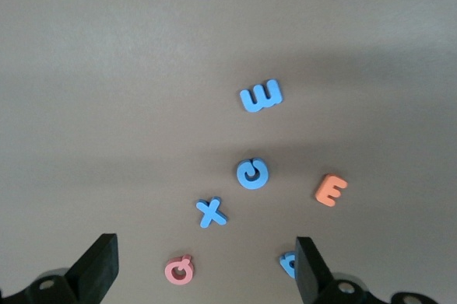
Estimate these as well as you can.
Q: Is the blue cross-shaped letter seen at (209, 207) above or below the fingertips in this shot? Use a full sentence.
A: In the shot, the blue cross-shaped letter seen at (209, 207) is above the fingertips.
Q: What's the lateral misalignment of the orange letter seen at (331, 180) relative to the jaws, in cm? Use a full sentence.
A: Laterally, the orange letter seen at (331, 180) lies away from the gripper tips by 11.8 centimeters right.
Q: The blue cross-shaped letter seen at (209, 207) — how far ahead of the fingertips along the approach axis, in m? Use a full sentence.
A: Along the tool axis, the blue cross-shaped letter seen at (209, 207) sits beyond the tool tip by 0.161 meters.
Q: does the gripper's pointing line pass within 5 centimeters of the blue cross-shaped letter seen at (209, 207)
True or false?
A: True
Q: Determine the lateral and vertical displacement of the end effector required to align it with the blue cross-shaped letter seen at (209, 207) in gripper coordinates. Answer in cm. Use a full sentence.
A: The alignment correction needed for the blue cross-shaped letter seen at (209, 207) in the gripper's own frame is 0.8 centimeters left and 2.9 centimeters down.
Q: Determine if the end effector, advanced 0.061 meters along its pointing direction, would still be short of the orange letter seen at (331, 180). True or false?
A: True
